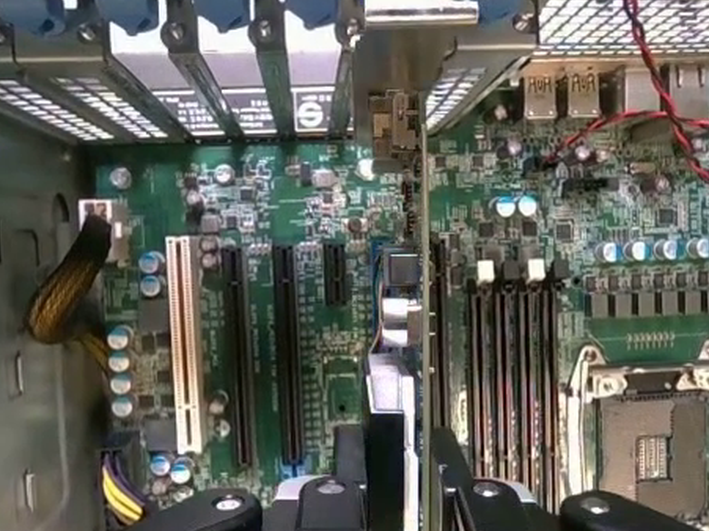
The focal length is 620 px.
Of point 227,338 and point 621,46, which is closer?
point 621,46

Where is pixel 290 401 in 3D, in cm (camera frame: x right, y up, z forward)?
(-2.6, -5.6, 25.2)

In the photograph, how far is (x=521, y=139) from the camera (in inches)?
10.39

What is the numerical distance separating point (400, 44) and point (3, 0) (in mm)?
85

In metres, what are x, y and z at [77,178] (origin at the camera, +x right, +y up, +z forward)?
(-0.112, 0.035, 0.248)

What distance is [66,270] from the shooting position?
0.611 feet

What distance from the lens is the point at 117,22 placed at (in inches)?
5.38

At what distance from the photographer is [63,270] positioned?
0.611 feet

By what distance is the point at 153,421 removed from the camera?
24.9 cm

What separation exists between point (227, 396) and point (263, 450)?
0.027 meters

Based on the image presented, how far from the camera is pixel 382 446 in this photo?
0.451 feet

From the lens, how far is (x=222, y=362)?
255mm

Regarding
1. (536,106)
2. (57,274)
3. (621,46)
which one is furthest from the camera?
(536,106)

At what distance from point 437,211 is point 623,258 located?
83 mm

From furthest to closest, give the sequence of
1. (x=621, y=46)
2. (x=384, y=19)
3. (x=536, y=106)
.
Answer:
(x=536, y=106) > (x=621, y=46) > (x=384, y=19)

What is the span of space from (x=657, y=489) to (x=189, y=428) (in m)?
0.204

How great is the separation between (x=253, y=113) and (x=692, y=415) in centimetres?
22.5

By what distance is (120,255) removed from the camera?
243 millimetres

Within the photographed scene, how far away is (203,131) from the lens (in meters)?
0.235

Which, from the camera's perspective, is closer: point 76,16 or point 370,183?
point 76,16

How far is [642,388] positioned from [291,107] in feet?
0.626

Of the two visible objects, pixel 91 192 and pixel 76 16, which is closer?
pixel 76 16

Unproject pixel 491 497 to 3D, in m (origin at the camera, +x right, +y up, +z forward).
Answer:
(0.024, -0.041, 0.108)
